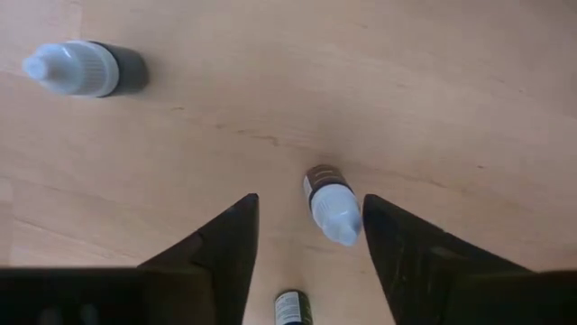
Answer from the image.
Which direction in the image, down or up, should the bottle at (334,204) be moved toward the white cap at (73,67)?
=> Up.
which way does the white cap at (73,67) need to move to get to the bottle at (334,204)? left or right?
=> Right.
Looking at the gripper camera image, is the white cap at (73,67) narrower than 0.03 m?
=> Yes.
